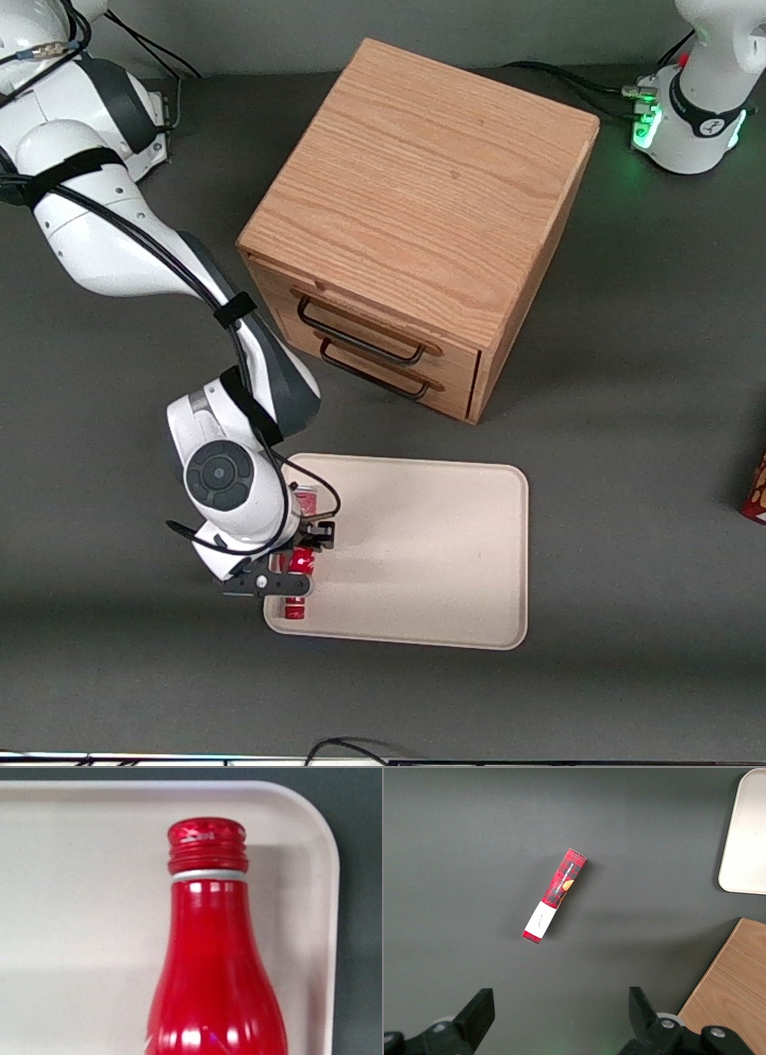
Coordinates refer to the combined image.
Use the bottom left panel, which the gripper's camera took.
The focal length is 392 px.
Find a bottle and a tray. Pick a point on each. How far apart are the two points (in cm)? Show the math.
Bottle: pixel (216, 1011), depth ≈ 12.7 cm
Tray: pixel (33, 919), depth ≈ 17.4 cm
Difference across the image ≈ 9.1 cm
Depth difference = 17.4 - 12.7 = 4.7 cm
Straight-line distance = sqrt(difference across the image^2 + depth difference^2) = sqrt(9.1^2 + 4.7^2) = 10.2 cm
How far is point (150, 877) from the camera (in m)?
0.170
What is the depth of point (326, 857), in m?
0.163
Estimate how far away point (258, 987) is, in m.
0.134
